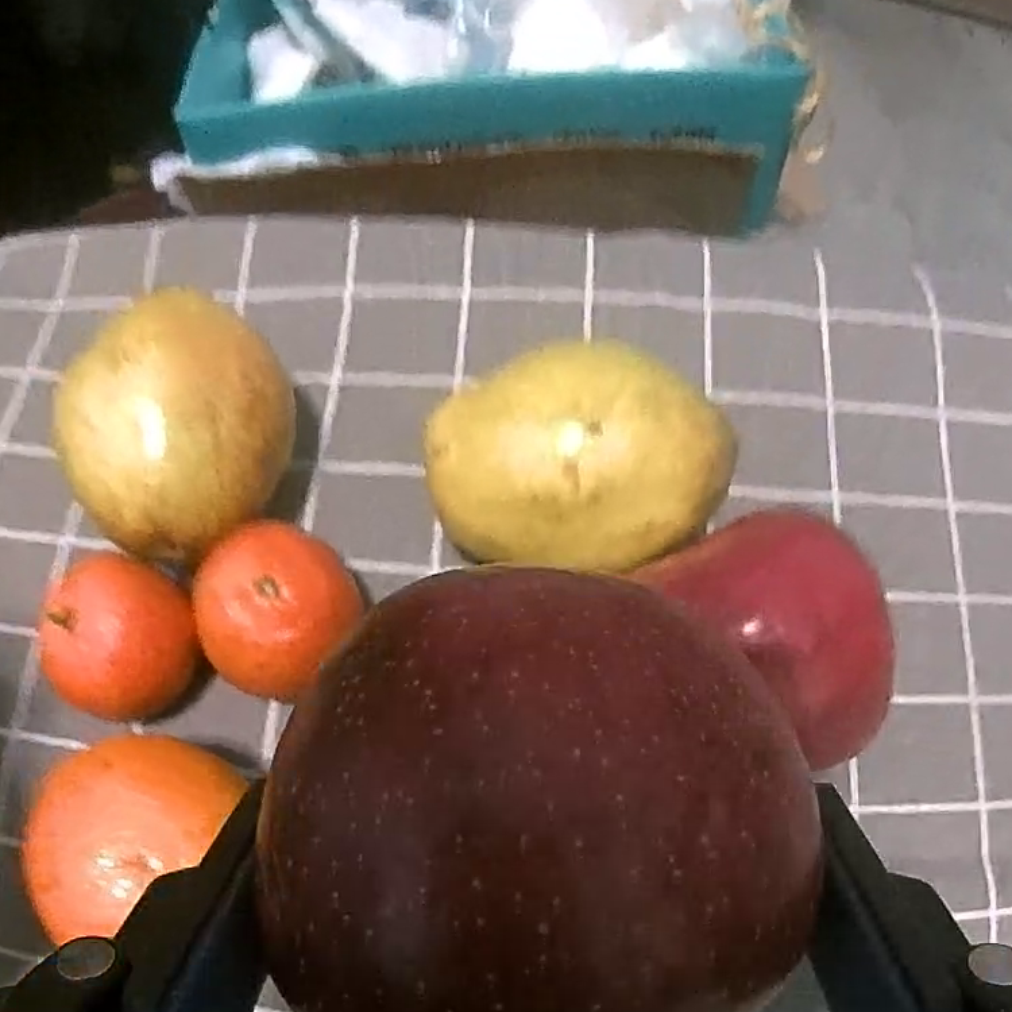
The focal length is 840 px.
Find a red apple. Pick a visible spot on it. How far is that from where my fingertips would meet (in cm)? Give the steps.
Where the fingertips would meet: at (549, 815), depth ≈ 12.9 cm
Red apple: at (792, 632), depth ≈ 16.2 cm
Forward = object depth − fingertip depth = 16.2 − 12.9 = 3.3 cm
Right of the fingertips ≈ 4.9 cm
Down from the fingertips ≈ -2.7 cm
Total distance = √(forward² + right² + down²) = √(3.3² + 4.9² + (-2.7)²) = 6.5 cm
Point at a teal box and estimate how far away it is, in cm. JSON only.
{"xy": [497, 105], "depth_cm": 38.1}
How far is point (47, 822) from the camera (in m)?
0.156
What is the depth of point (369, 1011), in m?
0.072
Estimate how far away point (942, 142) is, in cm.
93.8
